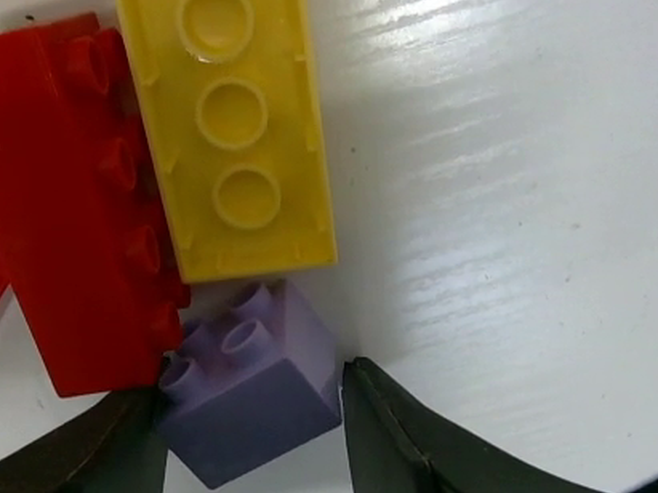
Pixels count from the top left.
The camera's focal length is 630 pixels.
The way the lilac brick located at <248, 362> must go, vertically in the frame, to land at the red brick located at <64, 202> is up.
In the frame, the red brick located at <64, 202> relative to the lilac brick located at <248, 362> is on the left.
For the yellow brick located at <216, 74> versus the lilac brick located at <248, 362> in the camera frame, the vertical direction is up.
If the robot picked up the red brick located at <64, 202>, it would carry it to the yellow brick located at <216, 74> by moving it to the right in the frame.
